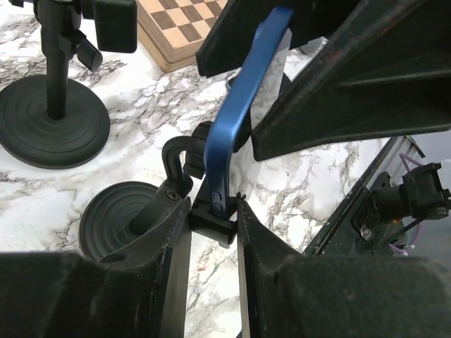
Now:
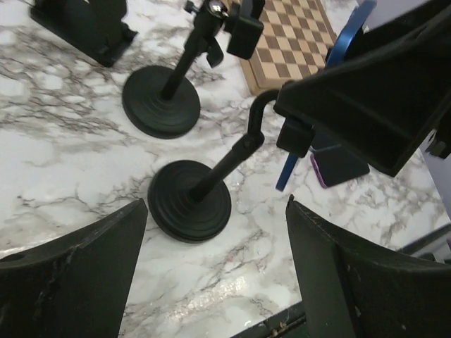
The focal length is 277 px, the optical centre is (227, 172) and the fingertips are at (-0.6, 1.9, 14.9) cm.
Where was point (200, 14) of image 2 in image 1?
[39, 3]
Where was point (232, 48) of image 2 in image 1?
[103, 43]
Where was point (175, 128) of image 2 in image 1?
[85, 149]
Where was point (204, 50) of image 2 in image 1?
[71, 51]
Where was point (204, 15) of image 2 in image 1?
[44, 3]
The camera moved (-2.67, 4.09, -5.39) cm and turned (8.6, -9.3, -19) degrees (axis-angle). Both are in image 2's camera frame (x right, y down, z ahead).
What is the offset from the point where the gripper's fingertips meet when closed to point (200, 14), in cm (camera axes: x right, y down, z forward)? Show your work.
Same point in image 1: (39, 3)
Lens distortion: small
Corrected for the turn = (39, 3) rotated by (-8.6, 9.3, 19) degrees = (157, 28)
Shift in x = 157 - 200 = -43 px
Pixels from centre = 157 - 227 = -70 px
Depth = (focal length × move right - pixels from centre × move ahead) / shift = (277 × (-2.67) - (-70) × (-5.39)) / (-43) = (-739.59 - 377.3) / (-43) = -1116.89 / (-43) = 26.0 cm
Right of the camera ≈ -2.6 cm
Down from the camera ≈ -15.0 cm
From the fingertips = (right, down, depth) - fingertips = (-2.6, -15.0, 26.0) - (-0.6, 1.9, 14.9) = (-2.0, -16.9, 11.1) cm
Would closing now pinch that exact spot? no
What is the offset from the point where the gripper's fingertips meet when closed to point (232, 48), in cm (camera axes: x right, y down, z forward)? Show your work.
Same point in image 1: (103, 43)
Lens distortion: small
Corrected for the turn = (103, 43) rotated by (-8.6, 9.3, 19) degrees = (195, 72)
Shift in x = 195 - 232 = -37 px
Pixels from centre = 195 - 227 = -32 px
Depth = (focal length × move right - pixels from centre × move ahead) / shift = (277 × (-2.67) - (-32) × (-5.39)) / (-37) = (-739.59 - 172.48) / (-37) = -912.07 / (-37) = 24.7 cm
Right of the camera = (x - centre x) × depth / focal length = (232 - 227) × 24.7 / 277 = 0.4 cm
Down from the camera = (y - centre y) × depth / focal length = (48 - 172) × 24.7 / 277 = -11.1 cm
From the fingertips = (right, down, depth) - fingertips = (0.4, -11.1, 24.7) - (-0.6, 1.9, 14.9) = (1.0, -13.0, 9.8) cm
Would closing now pinch that exact spot? no
